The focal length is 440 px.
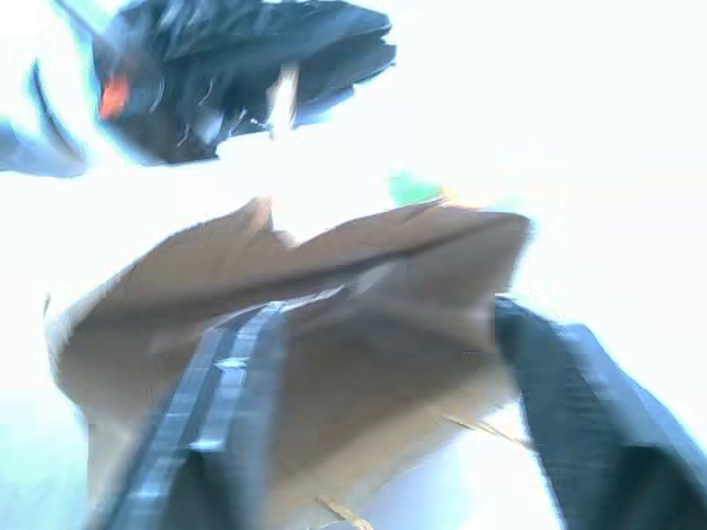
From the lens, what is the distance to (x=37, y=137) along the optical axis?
7.27 inches

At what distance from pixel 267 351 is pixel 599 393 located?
0.06m

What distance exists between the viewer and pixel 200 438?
60mm

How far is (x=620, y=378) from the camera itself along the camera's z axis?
2.72 inches

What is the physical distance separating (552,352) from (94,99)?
0.532 ft

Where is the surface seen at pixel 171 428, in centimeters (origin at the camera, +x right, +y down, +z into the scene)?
(-2.5, 2.4, 6.2)

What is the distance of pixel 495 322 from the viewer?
0.359 feet

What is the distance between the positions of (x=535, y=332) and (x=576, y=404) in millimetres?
19

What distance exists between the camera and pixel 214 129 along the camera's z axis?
0.16 metres

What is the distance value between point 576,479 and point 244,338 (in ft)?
0.20

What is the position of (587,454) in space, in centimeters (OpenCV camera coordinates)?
(3.7, 2.9, 6.7)

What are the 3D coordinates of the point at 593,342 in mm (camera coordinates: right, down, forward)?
(43, 14, 76)

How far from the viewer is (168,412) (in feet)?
0.21

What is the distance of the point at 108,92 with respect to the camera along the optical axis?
0.15 m

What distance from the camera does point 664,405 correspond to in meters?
0.07

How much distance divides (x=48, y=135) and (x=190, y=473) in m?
0.18

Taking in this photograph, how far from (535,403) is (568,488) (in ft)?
0.05

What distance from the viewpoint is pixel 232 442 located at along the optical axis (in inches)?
2.46
